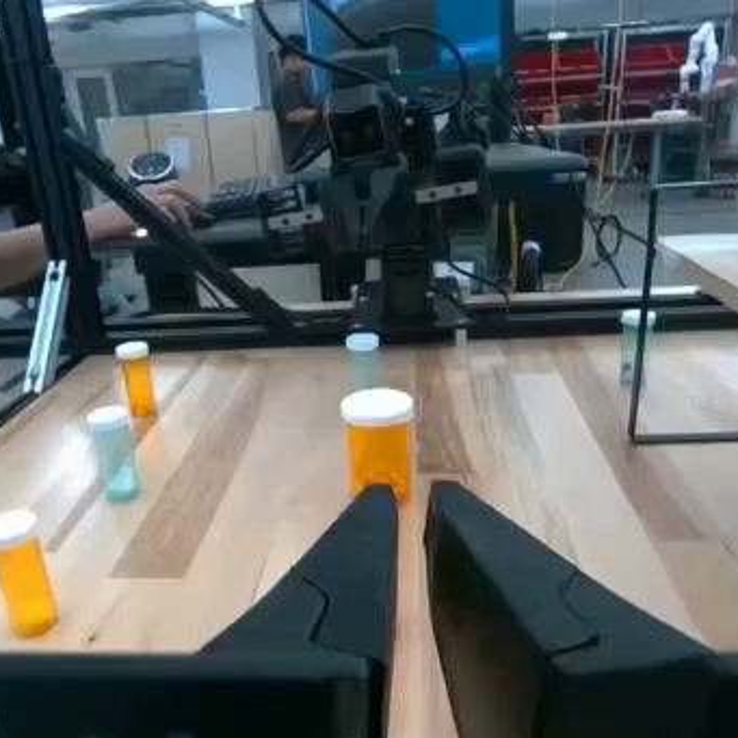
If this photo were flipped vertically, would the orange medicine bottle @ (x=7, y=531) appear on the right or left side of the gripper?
left

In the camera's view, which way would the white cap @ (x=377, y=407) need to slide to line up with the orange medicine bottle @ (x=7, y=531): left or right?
left

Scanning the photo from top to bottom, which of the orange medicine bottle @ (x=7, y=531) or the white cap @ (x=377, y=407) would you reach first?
the white cap

